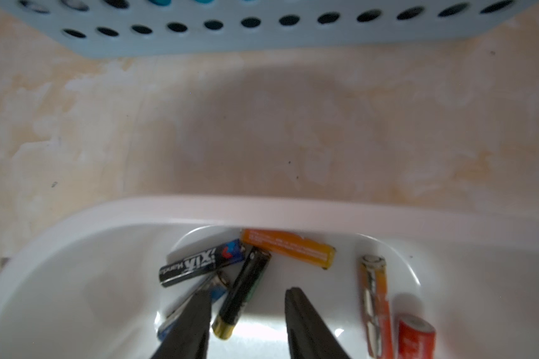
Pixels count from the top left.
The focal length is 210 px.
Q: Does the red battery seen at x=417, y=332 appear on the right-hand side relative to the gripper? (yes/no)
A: Yes.
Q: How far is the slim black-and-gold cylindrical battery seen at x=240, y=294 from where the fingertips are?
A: 0.006 meters.
